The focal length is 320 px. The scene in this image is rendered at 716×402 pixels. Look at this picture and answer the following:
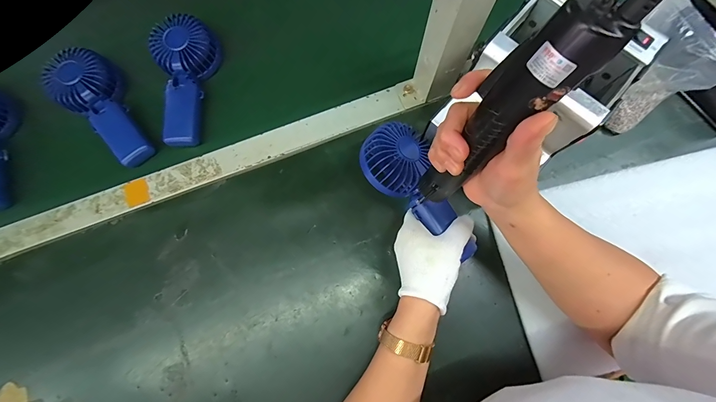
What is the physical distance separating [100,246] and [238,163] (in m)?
0.201

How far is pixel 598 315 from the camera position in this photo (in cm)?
31.1

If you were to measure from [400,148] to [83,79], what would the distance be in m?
0.424

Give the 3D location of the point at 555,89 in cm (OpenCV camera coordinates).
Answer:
(11.2, -6.3, 18.2)

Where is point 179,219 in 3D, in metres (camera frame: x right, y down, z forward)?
(-0.230, 0.024, 0.412)

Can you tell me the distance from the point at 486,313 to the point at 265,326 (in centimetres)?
26.9

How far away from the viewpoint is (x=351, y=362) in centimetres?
38.2

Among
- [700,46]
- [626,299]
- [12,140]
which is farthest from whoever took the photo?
[12,140]

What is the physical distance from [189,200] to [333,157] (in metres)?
0.196

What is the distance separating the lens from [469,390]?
37.9cm

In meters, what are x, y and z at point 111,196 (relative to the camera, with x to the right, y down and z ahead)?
(-0.322, -0.006, 0.418)

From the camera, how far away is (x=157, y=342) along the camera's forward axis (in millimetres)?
382

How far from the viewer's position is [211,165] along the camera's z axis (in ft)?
1.400

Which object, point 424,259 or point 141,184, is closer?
point 424,259

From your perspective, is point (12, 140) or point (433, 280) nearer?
point (433, 280)

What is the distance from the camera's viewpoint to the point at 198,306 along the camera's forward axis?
0.394 meters

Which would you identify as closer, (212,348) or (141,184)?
(212,348)

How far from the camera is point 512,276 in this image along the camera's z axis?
15.35 inches

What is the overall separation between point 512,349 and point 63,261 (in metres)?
0.565

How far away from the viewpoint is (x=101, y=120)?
0.423m

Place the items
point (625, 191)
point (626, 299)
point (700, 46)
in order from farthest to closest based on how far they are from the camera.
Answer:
point (625, 191) > point (700, 46) > point (626, 299)

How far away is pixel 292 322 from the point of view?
1.285 ft

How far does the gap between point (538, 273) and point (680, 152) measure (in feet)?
0.975
